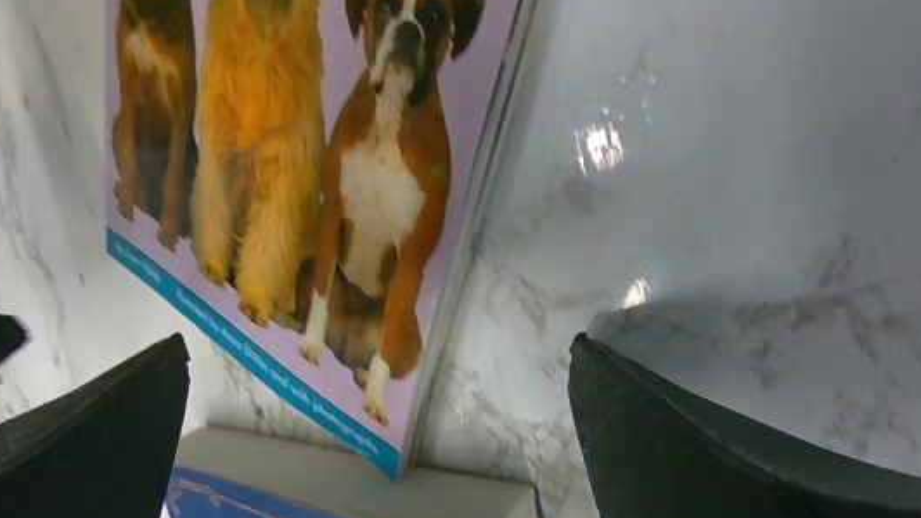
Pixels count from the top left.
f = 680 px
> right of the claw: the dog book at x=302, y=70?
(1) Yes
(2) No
(2)
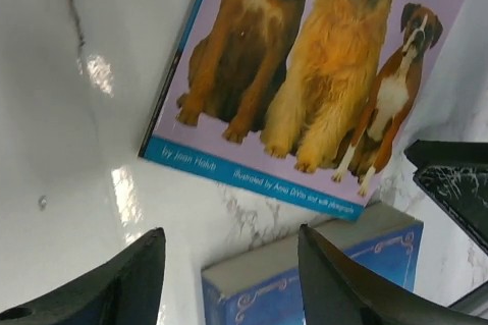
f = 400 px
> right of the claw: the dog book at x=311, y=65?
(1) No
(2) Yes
(2)
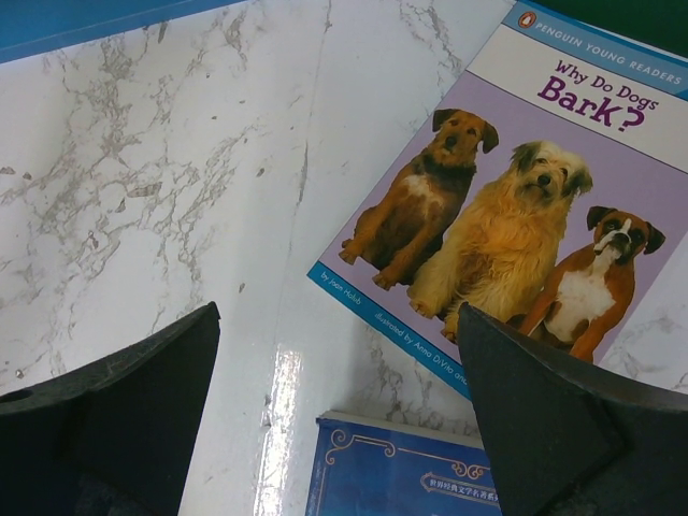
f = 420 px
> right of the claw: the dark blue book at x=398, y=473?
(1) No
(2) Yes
(2)
